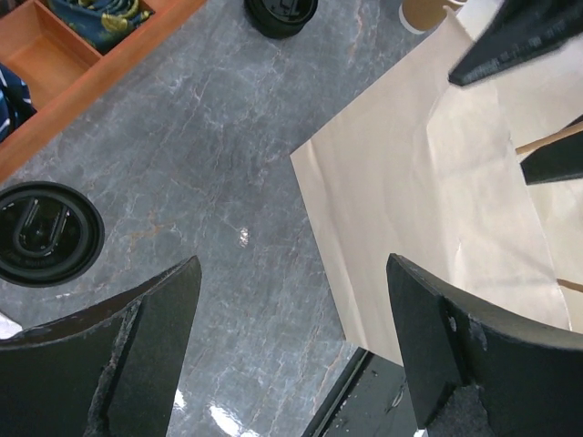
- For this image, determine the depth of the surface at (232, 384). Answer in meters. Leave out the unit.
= 0.417
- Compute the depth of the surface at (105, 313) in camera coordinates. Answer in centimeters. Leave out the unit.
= 8.7
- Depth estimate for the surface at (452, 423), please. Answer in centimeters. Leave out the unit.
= 8.8
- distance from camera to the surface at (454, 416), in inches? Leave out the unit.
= 3.4
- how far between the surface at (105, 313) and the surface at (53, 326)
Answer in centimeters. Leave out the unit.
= 1.1
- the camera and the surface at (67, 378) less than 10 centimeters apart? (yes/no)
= yes
